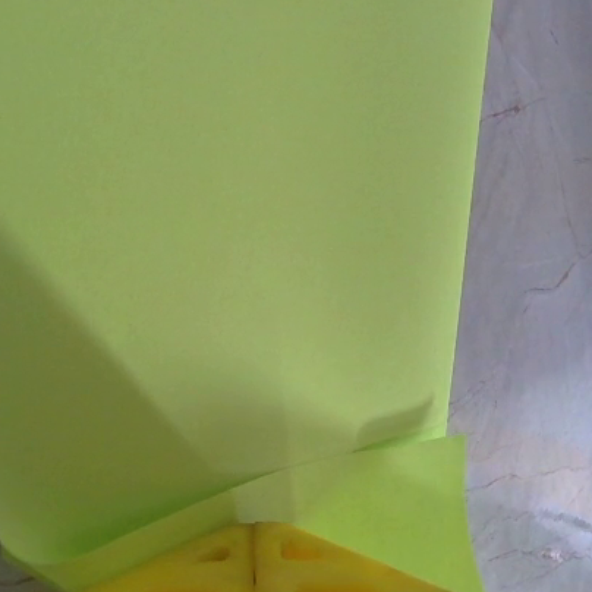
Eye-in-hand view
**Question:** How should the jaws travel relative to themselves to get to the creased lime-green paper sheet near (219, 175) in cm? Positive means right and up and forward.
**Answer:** (-0.5, 5.8, 1.3)

